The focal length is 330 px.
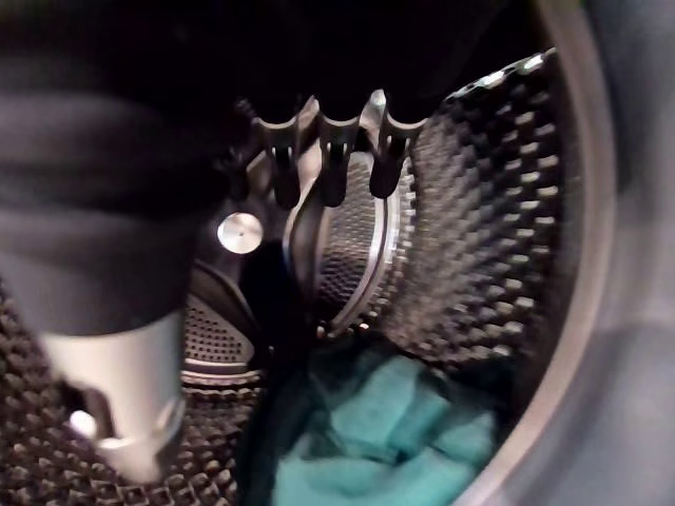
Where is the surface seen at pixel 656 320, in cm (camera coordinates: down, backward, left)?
(1.8, -11.9, -11.9)

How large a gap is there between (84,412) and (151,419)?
0.057 feet

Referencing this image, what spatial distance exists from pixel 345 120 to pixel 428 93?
4.2 centimetres

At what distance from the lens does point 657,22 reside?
0.352 feet

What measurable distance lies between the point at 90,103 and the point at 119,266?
0.119 ft

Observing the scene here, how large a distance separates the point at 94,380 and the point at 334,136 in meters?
0.110

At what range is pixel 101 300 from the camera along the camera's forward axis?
0.258 ft

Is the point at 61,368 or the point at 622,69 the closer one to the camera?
the point at 61,368

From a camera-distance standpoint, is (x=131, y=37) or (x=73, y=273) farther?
(x=73, y=273)

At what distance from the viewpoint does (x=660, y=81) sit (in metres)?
0.110

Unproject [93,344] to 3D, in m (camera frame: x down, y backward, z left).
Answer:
(0.018, -0.082, 0.059)

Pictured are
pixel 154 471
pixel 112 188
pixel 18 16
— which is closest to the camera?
pixel 18 16

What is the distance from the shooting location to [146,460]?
0.359 feet

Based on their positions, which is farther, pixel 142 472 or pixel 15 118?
pixel 142 472

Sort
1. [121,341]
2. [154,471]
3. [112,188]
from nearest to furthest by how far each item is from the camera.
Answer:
1. [112,188]
2. [121,341]
3. [154,471]

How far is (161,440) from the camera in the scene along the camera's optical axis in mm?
108

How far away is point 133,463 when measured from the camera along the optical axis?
109 millimetres

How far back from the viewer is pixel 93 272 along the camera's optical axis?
73 mm

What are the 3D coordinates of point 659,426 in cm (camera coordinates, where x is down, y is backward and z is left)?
(5.3, -11.2, -11.3)

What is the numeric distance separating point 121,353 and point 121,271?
0.024 metres

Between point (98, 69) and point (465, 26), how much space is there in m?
0.066

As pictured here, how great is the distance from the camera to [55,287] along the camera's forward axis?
0.241ft

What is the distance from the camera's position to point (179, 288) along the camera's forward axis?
90 mm
